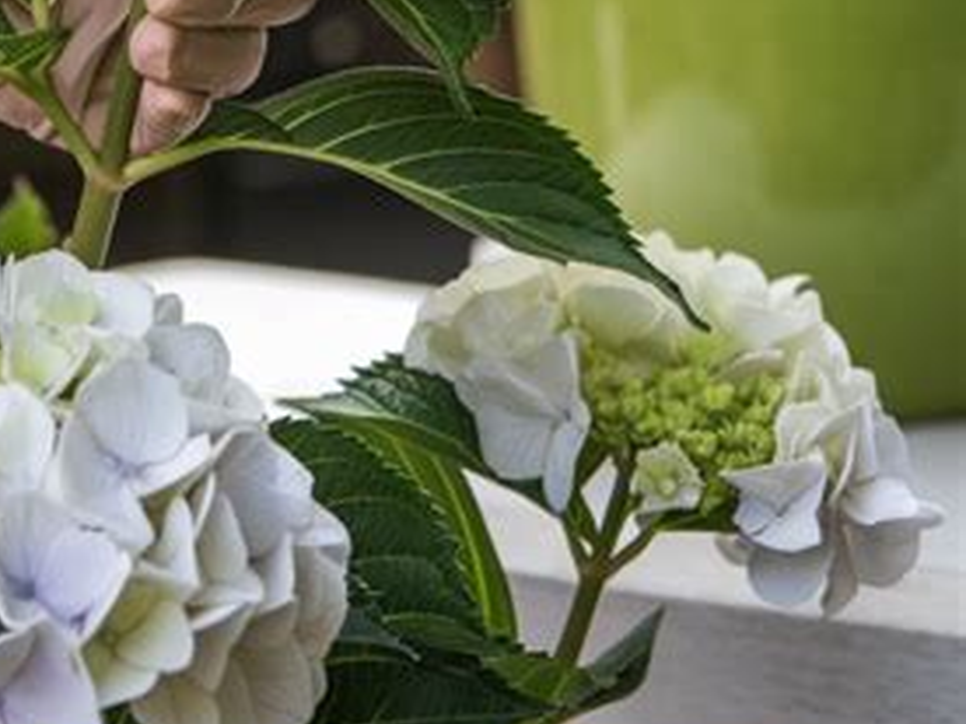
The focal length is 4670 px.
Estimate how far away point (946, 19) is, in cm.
143.8
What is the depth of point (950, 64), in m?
1.44
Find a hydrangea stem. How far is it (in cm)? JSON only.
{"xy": [124, 92], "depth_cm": 100.4}
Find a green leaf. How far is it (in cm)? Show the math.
Pixel: (435, 159)
Endpoints: (218, 110), (673, 285)
Apparent size = √((673 − 218)² + (285 − 110)²) = 487 px
Actual size ≈ 10.3 cm
Depth = focal length × actual size / apparent size = 4670 × 10.3 / 487 = 98.8 cm
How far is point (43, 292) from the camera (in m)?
0.87
